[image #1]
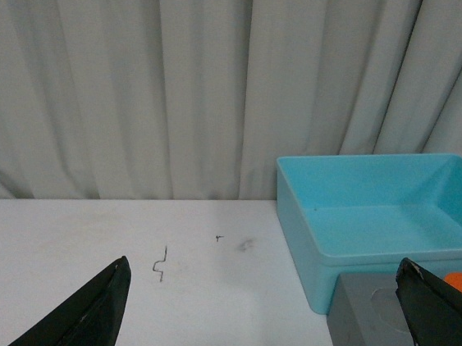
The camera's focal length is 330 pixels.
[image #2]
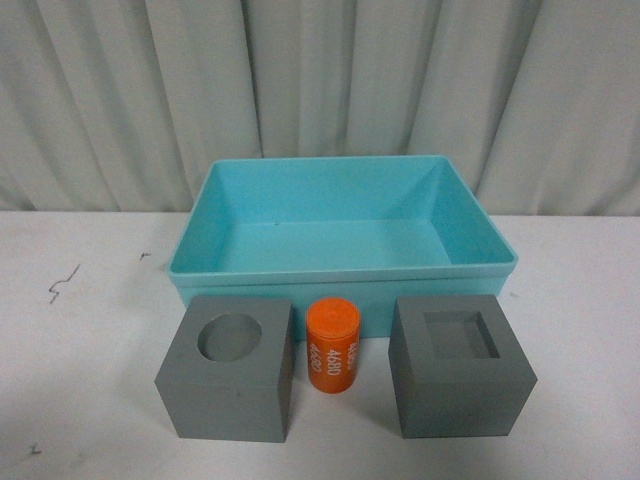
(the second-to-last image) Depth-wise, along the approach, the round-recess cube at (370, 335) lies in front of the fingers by 10.2 cm.
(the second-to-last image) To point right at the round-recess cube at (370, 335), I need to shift 11.4 cm right and 17.6 cm down.
